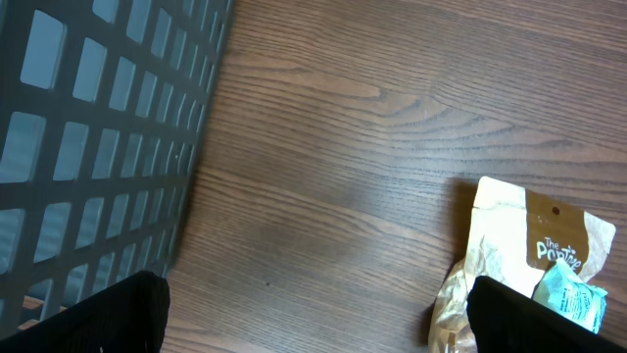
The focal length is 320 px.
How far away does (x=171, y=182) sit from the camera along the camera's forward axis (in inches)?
10.23

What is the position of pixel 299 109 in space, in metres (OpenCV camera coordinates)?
(-0.015, -0.068, 0.316)

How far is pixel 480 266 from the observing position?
0.269 meters

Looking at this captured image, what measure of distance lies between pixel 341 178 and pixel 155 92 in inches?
7.07

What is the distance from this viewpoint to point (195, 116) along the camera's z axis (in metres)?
0.280

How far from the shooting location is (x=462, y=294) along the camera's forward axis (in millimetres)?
292

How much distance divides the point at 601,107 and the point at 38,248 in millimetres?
430

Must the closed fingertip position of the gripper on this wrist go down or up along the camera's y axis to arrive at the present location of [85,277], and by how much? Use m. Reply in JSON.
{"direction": "down", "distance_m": 0.020}

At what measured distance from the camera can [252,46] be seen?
318 millimetres

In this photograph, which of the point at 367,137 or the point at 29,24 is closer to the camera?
the point at 29,24

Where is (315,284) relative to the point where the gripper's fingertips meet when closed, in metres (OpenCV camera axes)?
(0.003, 0.073, 0.223)

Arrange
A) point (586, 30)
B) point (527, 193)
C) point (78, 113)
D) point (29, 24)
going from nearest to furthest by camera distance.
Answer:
point (29, 24) < point (78, 113) < point (527, 193) < point (586, 30)

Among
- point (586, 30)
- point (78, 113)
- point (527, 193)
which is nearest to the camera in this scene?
point (78, 113)

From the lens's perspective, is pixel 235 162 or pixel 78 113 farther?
pixel 235 162

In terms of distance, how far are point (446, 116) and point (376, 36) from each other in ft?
0.336

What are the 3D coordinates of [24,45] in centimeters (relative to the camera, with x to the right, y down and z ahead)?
(-9.9, -4.5, 10.8)

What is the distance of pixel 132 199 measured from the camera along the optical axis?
20.1cm

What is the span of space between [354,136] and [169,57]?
0.572 feet

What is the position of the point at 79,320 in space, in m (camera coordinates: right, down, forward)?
(-0.048, 0.029, 0.065)

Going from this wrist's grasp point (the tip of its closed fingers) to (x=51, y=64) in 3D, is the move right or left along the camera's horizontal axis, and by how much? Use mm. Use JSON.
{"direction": "left", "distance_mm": 99}

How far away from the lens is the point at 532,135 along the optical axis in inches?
11.83

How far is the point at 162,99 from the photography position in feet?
0.691

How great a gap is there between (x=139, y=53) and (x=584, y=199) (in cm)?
38.4

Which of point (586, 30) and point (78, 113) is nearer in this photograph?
point (78, 113)

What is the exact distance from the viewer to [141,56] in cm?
17.5

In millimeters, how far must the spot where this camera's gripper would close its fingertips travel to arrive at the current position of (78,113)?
128

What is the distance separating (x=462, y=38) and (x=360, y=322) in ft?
0.964
